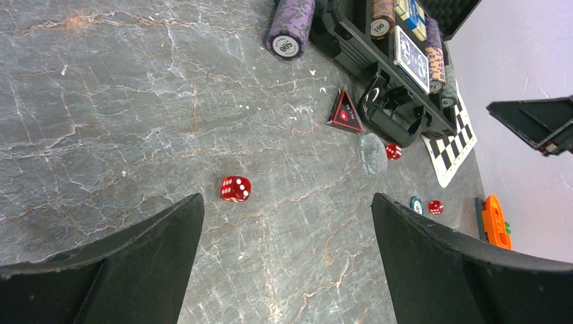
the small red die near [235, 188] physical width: 2.3 centimeters
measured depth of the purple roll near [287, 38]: 28.8 centimeters
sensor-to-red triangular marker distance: 35.9 centimeters
